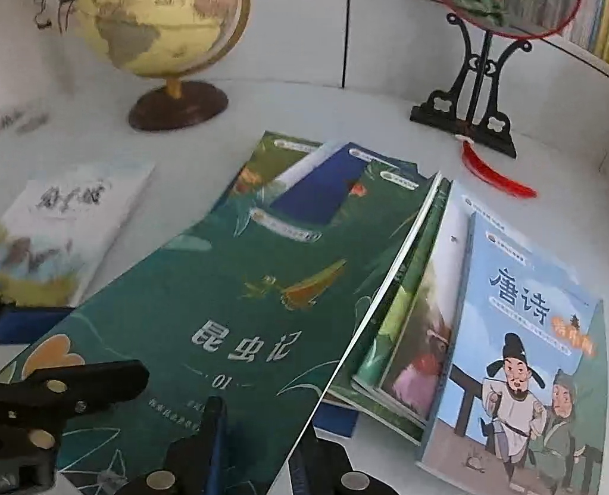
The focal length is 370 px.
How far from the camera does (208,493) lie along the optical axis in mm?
67

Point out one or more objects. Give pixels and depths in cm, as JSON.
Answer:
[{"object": "poetry book", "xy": [525, 365], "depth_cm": 20.9}]

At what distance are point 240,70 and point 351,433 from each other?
53.3cm

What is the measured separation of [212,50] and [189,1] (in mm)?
84

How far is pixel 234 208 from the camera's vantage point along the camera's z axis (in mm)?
258

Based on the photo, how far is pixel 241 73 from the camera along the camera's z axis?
1.757 feet

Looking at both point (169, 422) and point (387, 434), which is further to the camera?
point (387, 434)

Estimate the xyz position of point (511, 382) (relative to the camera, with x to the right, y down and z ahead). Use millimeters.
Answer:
(136, 78, 198)

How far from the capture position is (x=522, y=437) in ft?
0.576

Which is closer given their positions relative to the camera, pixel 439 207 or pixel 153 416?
pixel 153 416

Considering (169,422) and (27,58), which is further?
(27,58)

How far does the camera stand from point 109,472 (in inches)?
4.34

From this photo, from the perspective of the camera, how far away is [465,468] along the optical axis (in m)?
0.158

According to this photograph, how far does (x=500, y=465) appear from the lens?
163mm

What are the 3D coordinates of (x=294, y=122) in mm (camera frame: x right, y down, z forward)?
(-9, -157, 441)

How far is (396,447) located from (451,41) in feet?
1.682

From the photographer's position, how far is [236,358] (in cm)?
15.7

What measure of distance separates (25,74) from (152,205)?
1.908 feet
